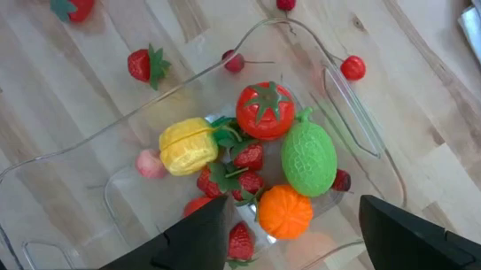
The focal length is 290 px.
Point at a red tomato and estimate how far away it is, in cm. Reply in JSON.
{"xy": [265, 103], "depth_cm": 24.9}
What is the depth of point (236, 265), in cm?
27.2
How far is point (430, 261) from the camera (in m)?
0.068
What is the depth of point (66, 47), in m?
0.305
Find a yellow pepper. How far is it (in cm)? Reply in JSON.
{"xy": [186, 142], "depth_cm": 25.7}
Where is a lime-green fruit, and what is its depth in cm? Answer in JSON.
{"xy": [308, 154], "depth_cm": 25.3}
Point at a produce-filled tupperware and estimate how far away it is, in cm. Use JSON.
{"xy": [82, 211], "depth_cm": 29.8}
